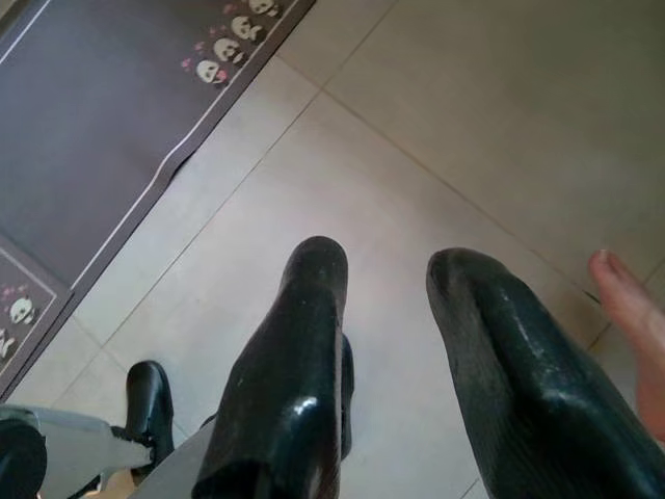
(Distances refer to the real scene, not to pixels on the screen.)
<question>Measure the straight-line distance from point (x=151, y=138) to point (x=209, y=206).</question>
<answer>6.5 in</answer>
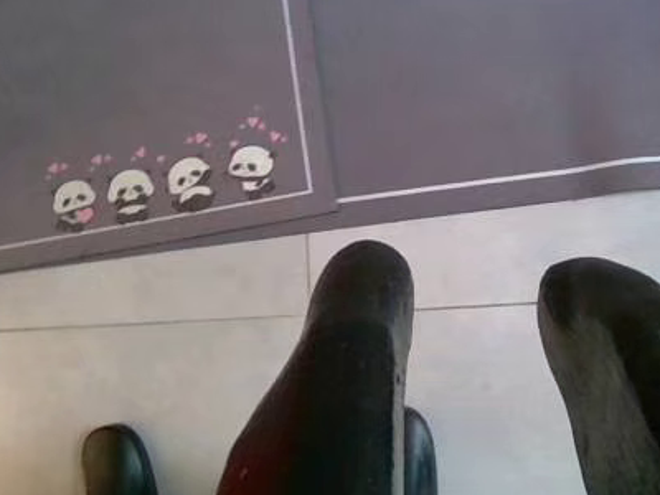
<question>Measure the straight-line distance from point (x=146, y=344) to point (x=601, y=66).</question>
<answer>20.6 in</answer>
